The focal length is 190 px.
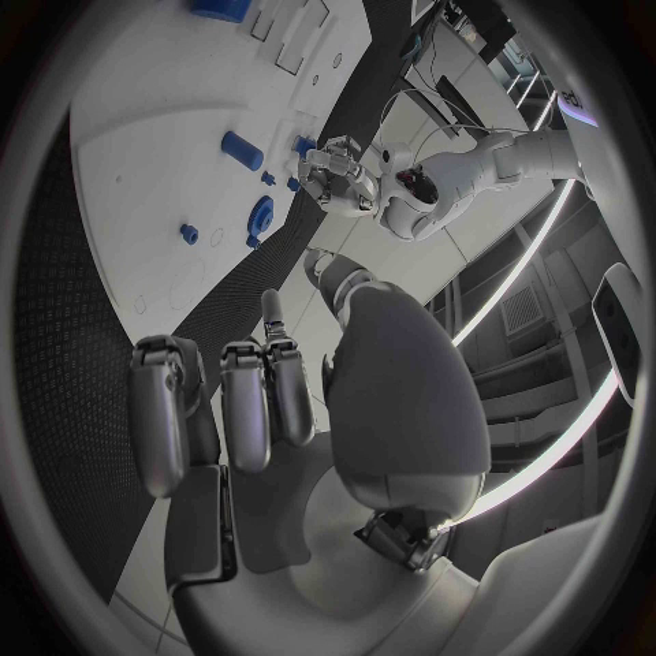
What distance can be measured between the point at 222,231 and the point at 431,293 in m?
1.77

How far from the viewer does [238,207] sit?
22.2 centimetres

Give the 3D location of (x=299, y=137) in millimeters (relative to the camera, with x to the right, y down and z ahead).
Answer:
(-35, -241, 232)

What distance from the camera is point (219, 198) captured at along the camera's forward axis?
0.562 feet

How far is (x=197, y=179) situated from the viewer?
0.12 meters

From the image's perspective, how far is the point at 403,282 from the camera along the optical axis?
1597 millimetres

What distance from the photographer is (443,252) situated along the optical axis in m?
1.33

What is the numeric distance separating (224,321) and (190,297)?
9.37 inches

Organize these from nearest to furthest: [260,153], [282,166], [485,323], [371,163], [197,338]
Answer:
[260,153] → [282,166] → [197,338] → [371,163] → [485,323]

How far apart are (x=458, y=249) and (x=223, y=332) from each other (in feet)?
5.68

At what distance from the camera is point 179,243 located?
0.485ft

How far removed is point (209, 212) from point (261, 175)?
0.333ft

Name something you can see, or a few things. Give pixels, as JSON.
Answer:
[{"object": "board", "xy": [152, 152]}]

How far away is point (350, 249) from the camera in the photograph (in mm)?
1660

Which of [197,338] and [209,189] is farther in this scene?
[197,338]

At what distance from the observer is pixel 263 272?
56.4 cm

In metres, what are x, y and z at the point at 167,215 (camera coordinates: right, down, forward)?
(-0.130, -0.075, 0.112)

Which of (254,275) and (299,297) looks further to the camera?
(299,297)
